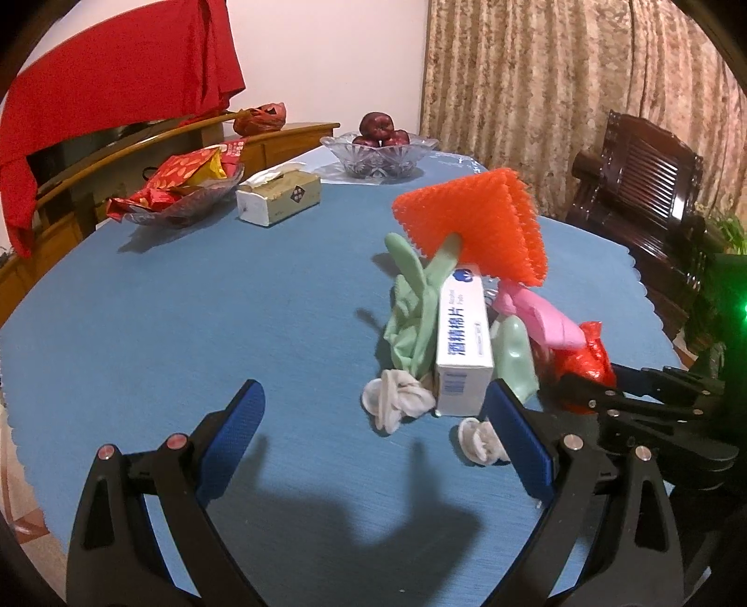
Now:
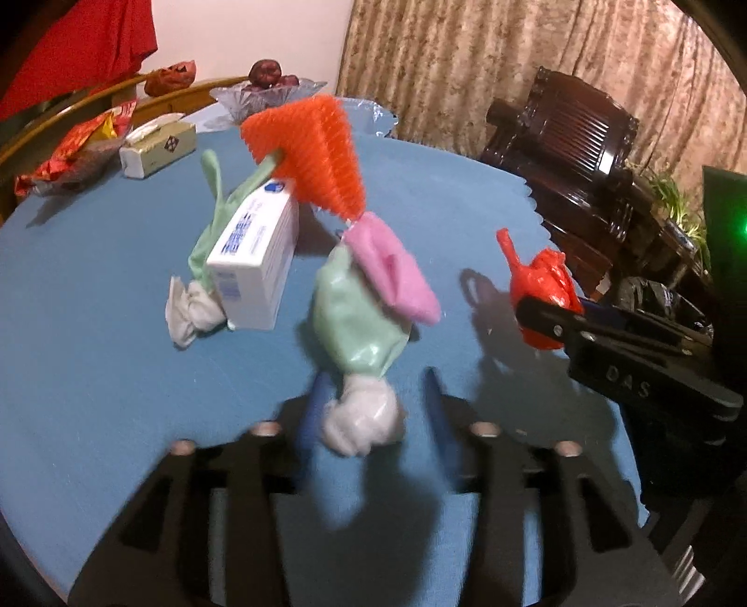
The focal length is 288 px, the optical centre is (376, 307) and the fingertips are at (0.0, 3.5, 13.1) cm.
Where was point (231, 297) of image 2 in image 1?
[453, 392]
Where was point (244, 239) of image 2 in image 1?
[466, 339]
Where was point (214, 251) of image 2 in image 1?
[440, 351]
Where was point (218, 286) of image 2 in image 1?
[442, 383]
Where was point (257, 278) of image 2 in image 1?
[485, 376]
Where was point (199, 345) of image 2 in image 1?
[402, 428]
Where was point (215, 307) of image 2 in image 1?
[430, 398]
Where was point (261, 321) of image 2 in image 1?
[470, 409]
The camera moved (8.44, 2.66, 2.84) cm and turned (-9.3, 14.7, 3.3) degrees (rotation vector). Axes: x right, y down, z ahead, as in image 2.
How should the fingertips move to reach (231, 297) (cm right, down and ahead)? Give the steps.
Match in image 1: (453, 392)
Lens distortion: too large to triangulate
Depth by eye ~ 14.7 cm
Right of the camera ~ -8.1 cm
Down from the camera ~ -0.6 cm
From the fingertips = (right, down, depth) - fingertips = (-8.1, -0.6, 14.7) - (0.0, 3.5, 13.1) = (-8.1, -4.1, 1.6) cm
Is that point where the fingertips would close? no
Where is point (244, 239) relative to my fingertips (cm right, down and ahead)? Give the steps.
Match in image 1: (466, 339)
Lens distortion: too large to triangulate
Depth by eye ~ 14.2 cm
Right of the camera ~ -7.2 cm
Down from the camera ~ -3.7 cm
From the fingertips = (right, down, depth) - fingertips = (-7.2, -3.7, 14.2) - (0.0, 3.5, 13.1) = (-7.2, -7.2, 1.1) cm
Is that point where the fingertips would close? no
